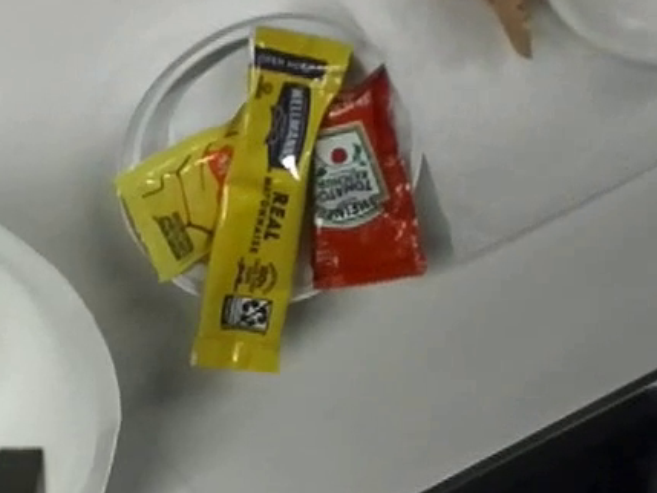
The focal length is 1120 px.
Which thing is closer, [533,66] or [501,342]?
[533,66]

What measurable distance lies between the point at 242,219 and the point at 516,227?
0.095 metres

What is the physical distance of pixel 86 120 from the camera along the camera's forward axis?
0.339 meters

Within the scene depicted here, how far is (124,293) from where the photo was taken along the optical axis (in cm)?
36.7

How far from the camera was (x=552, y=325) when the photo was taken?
0.416m

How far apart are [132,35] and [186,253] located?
0.066 meters

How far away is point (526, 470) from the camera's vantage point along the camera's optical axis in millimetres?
424

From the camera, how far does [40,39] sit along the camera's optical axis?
0.325 m

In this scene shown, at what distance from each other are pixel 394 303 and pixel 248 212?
7.7 cm

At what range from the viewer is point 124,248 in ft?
1.181

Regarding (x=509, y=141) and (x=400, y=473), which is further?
(x=400, y=473)

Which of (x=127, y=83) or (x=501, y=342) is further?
(x=501, y=342)

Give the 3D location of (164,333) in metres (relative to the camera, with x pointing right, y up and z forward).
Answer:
(-0.056, -0.029, 0.377)

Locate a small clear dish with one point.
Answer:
(186, 97)

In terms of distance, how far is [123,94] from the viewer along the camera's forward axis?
0.339 m

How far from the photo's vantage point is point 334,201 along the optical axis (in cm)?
35.1

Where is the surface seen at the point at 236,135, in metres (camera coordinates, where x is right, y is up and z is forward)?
(-0.027, 0.032, 0.331)

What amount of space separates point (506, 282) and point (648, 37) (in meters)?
0.091
